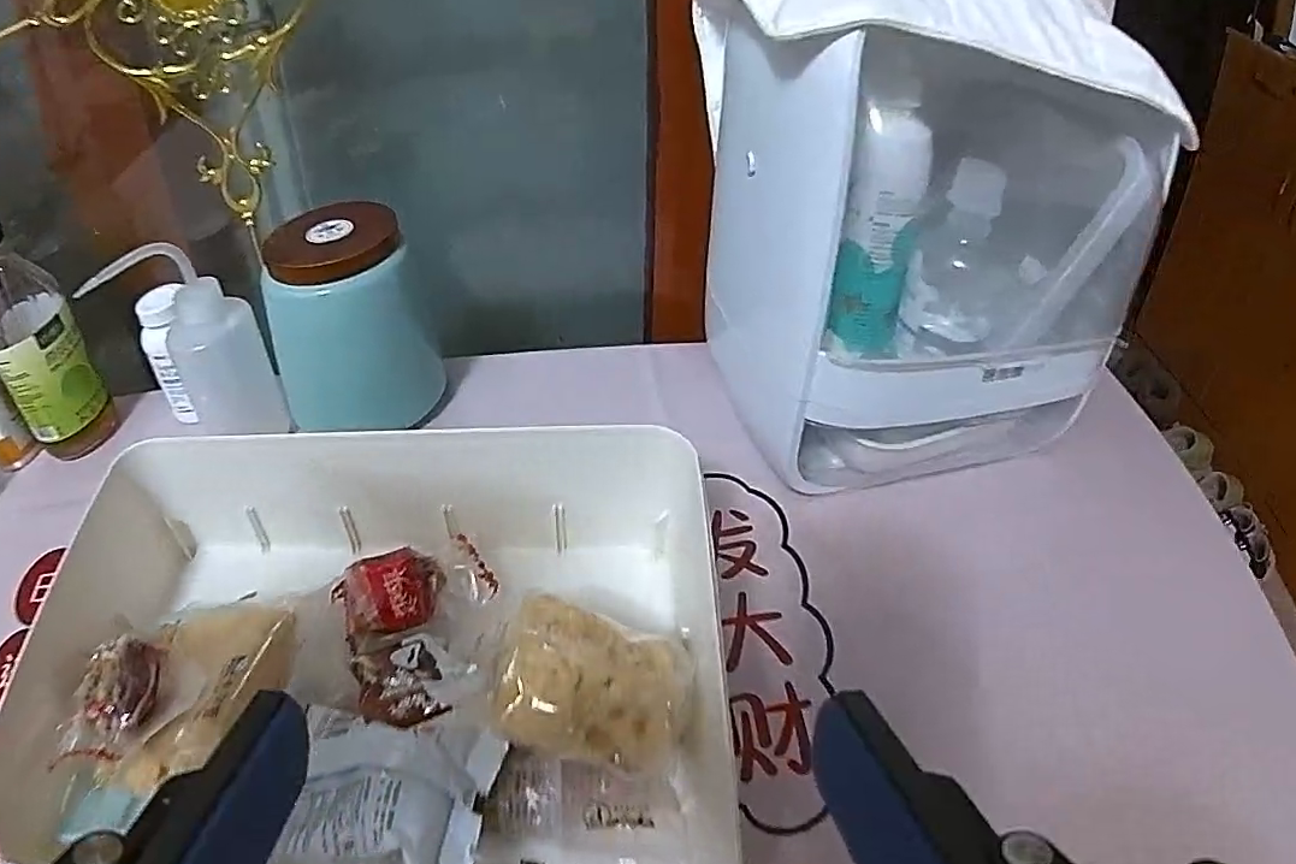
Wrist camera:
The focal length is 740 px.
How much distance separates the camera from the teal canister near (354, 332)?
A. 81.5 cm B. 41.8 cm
B.
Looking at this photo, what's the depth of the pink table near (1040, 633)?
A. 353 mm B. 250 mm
A.
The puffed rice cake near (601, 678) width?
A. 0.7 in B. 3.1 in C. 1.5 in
B.
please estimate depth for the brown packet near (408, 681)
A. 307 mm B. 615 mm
A.
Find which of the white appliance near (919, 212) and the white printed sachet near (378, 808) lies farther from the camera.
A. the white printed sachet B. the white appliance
B.
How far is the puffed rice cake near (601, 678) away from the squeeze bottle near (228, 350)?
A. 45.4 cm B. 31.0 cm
B.
